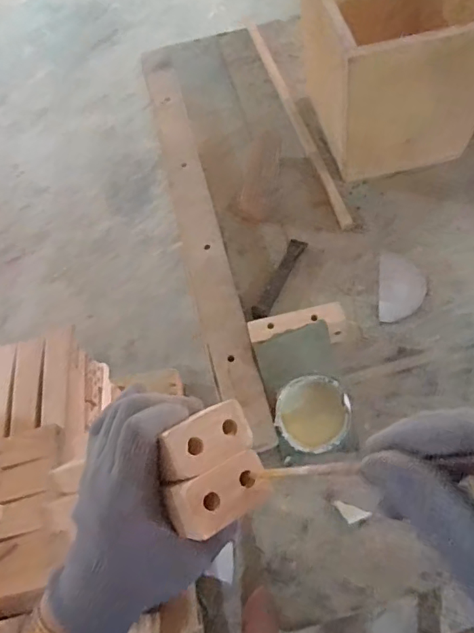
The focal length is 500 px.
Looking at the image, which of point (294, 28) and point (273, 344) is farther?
point (294, 28)

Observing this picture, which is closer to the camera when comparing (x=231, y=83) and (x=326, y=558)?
(x=326, y=558)

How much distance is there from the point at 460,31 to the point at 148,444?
1.962 ft

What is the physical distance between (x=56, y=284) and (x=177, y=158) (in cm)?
111.2

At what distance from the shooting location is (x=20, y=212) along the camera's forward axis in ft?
6.464

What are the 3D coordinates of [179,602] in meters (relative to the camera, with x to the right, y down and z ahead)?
(-0.127, 0.644, 1.151)

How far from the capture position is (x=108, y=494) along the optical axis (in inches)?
10.53

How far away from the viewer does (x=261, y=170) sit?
2.586ft

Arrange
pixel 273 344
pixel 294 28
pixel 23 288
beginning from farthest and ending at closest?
pixel 23 288 → pixel 294 28 → pixel 273 344

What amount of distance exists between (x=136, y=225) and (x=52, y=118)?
2.836 feet

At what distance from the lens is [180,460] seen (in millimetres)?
267

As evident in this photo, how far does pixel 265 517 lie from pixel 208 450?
0.338m

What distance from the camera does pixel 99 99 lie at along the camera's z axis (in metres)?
2.293

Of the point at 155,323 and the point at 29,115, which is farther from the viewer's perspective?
the point at 29,115

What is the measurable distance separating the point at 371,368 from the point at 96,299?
125.7cm

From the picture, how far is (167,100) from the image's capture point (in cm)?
87.9

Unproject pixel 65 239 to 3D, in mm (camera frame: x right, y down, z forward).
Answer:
(-629, -286, 1868)

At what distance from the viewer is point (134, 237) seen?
1789mm

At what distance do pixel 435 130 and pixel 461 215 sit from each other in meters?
0.129

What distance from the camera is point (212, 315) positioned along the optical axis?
2.156 feet

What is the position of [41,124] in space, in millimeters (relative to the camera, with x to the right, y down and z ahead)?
(-862, -849, 2243)

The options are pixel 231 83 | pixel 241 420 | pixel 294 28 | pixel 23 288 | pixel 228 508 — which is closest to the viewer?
pixel 228 508

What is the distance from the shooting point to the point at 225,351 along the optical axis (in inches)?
24.65
